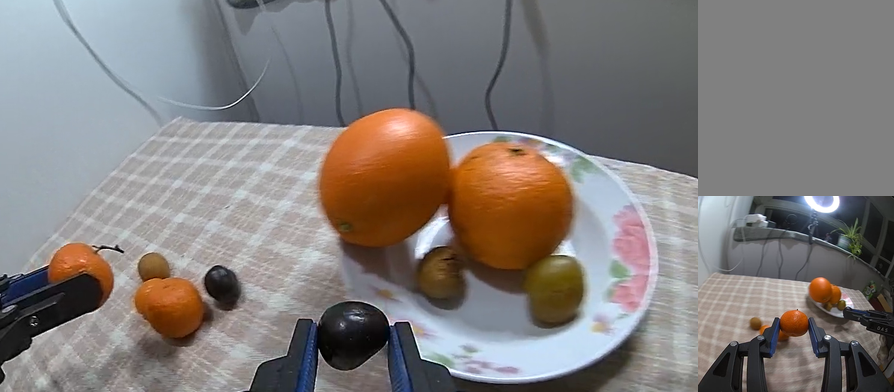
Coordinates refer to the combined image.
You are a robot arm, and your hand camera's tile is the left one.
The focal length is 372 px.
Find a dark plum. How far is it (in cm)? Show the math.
Location: (350, 336)
Opposite edges: (331, 306), (370, 358)
Size in pixels = √((370 − 331)² + (358 − 306)²) = 65 px
True size ≈ 2.1 cm
Depth = focal length × true size / size in pixels = 372 × 2.1 / 65 = 12.0 cm
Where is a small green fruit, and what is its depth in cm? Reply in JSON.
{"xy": [153, 267], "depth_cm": 24.5}
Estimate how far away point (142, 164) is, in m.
0.415
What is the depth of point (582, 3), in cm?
28.7
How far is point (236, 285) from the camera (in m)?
0.225
